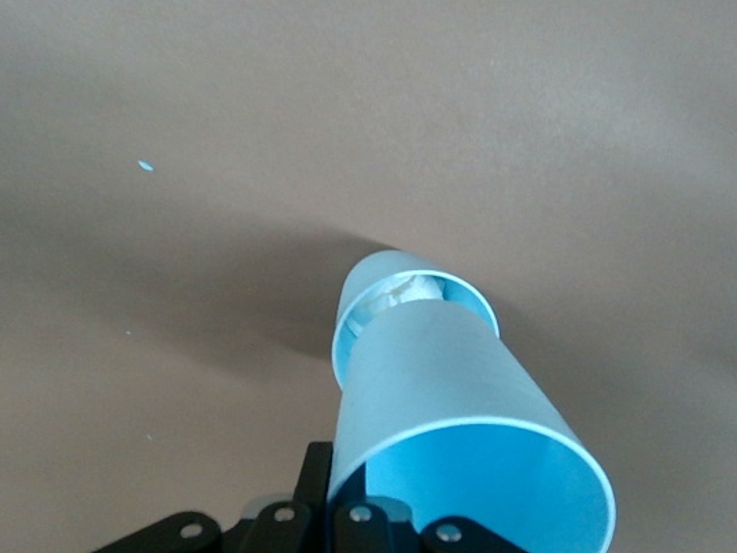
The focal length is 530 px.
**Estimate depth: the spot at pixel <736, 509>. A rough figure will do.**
approx. 0.40 m

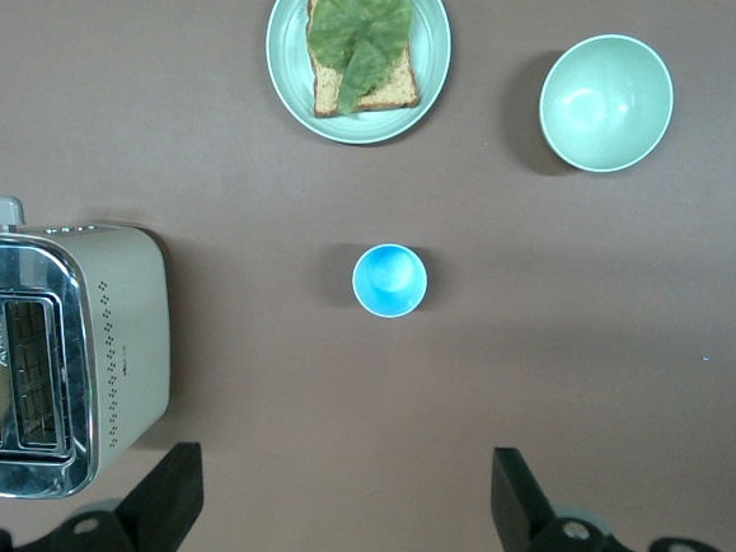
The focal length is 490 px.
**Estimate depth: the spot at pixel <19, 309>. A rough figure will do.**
approx. 0.44 m

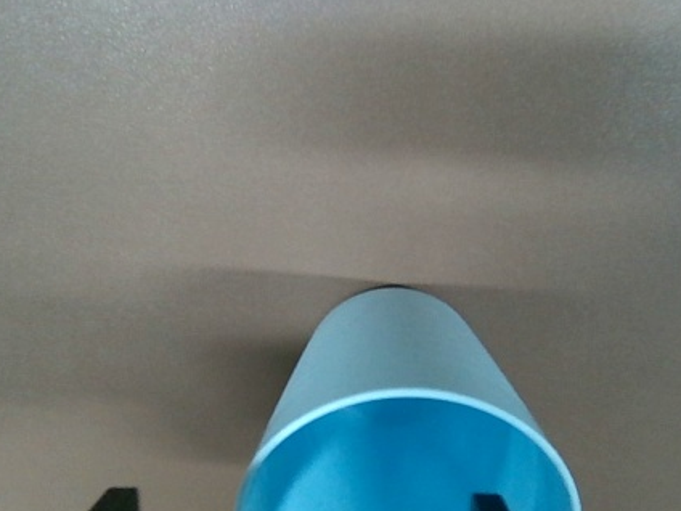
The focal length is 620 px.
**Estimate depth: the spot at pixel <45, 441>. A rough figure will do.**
approx. 0.23 m

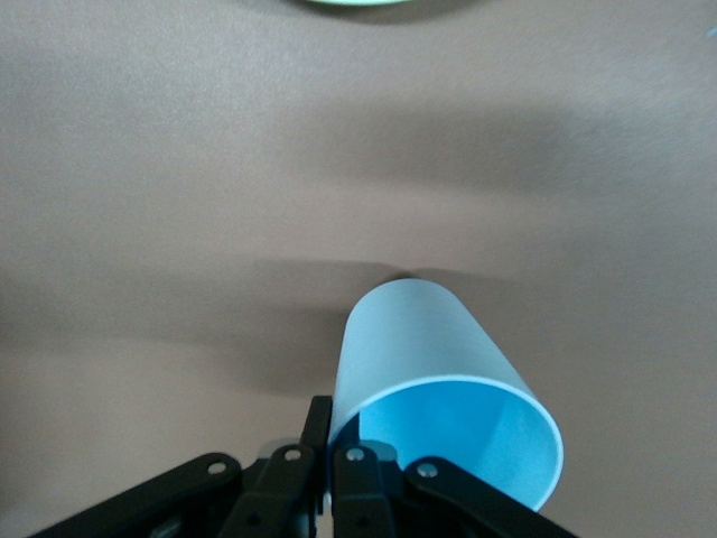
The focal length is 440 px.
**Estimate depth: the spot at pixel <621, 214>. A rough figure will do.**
approx. 0.20 m

